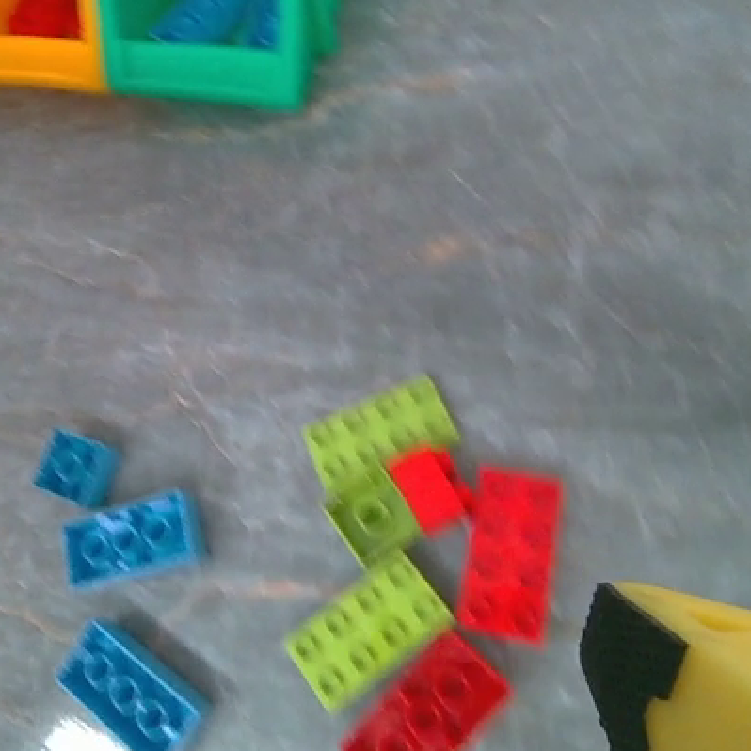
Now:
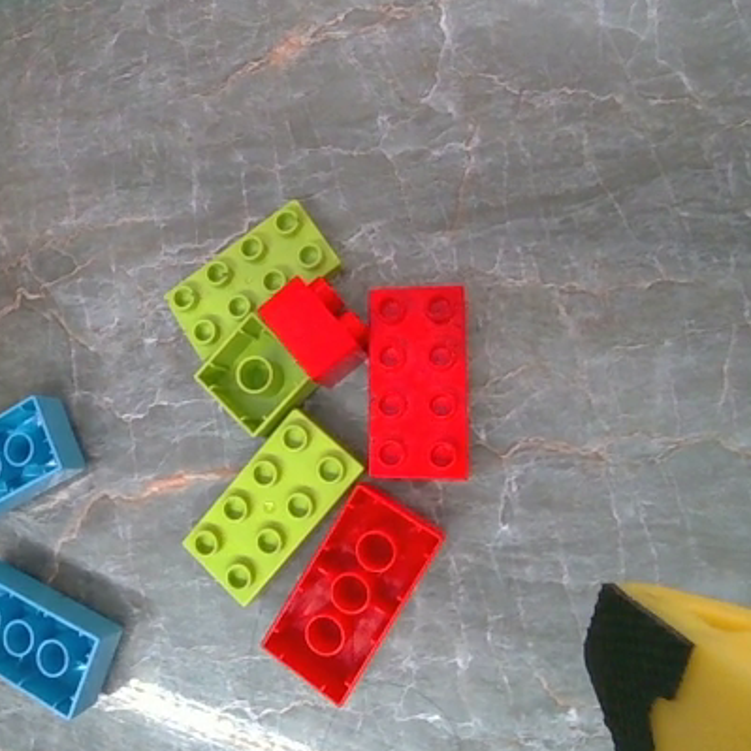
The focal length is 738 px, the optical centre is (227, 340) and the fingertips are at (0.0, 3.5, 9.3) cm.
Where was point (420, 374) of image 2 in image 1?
[514, 547]
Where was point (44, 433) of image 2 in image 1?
[180, 522]
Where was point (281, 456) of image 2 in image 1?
[383, 589]
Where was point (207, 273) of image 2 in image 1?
[342, 419]
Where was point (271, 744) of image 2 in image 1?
out of view
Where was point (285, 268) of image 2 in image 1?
[410, 431]
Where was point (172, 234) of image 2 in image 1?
[315, 379]
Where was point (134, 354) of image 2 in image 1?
[266, 473]
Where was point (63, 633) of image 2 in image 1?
[161, 698]
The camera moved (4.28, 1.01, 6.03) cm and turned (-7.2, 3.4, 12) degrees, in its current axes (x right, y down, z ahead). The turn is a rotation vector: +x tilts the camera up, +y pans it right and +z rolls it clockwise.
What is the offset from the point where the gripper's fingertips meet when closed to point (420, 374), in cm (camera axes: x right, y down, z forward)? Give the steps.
Match in image 1: (514, 547)
Lens distortion: small
Corrected for the turn = (514, 547) rotated by (7.2, -3.4, -12) degrees = (485, 391)
Shift in x = 485 - 420 = 65 px
Pixels from centre = 485 - 227 = 258 px
Depth = (focal length * move right - pixels from centre * move ahead) / shift = (738 * 4.28 - 258 * 6.03) / 65 = (3158.64 - 1555.74) / 65 = 1602.9 / 65 = 24.7 cm
Right of the camera = (x - centre x) * depth / focal length = (420 - 227) * 24.7 / 738 = 6.5 cm
Down from the camera = (y - centre y) * depth / focal length = (374 - 340) * 24.7 / 738 = 1.1 cm
From the fingertips = (right, down, depth) - fingertips = (6.5, 1.1, 24.7) - (0.0, 3.5, 9.3) = (6.5, -2.4, 15.4) cm
Between the fingers? no
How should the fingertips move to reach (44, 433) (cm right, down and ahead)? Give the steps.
Match in image 1: (180, 522)
Lens distortion: small
Corrected for the turn = (180, 522) rotated by (7.2, -3.4, -12) degrees = (166, 437)
Shift in x = 166 - 44 = 122 px
Pixels from centre = 166 - 227 = -61 px
Depth = (focal length * move right - pixels from centre * move ahead) / shift = (738 * 4.28 - (-61) * 6.03) / 122 = (3158.64 - (-367.83)) / 122 = 3526.47 / 122 = 28.9 cm
Right of the camera = (x - centre x) * depth / focal length = (44 - 227) * 28.9 / 738 = -7.2 cm
Down from the camera = (y - centre y) * depth / focal length = (433 - 340) * 28.9 / 738 = 3.6 cm
From the fingertips = (right, down, depth) - fingertips = (-7.2, 3.6, 28.9) - (0.0, 3.5, 9.3) = (-7.2, 0.1, 19.6) cm
Between the fingers? no
